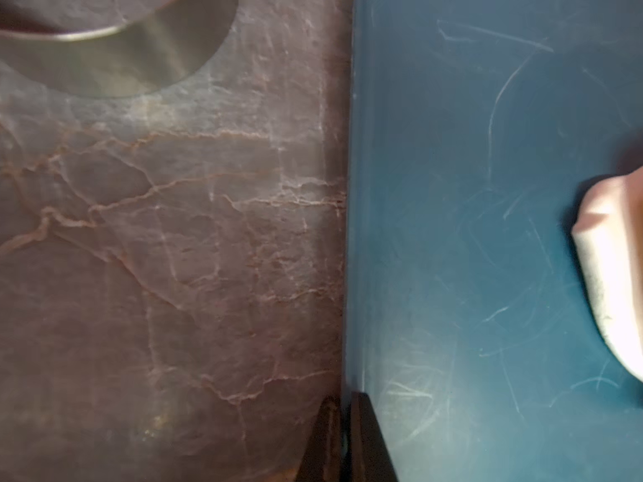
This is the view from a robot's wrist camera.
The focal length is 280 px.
What left/right and up/down correction puts the dough located at <616, 281> dead ahead of the jaws in cm? Answer: 10.3 cm to the right, 2.9 cm up.
How far in front of the end effector tip, along its axis, is the dough located at <616, 281> in cm? Answer: ~2.8 cm.
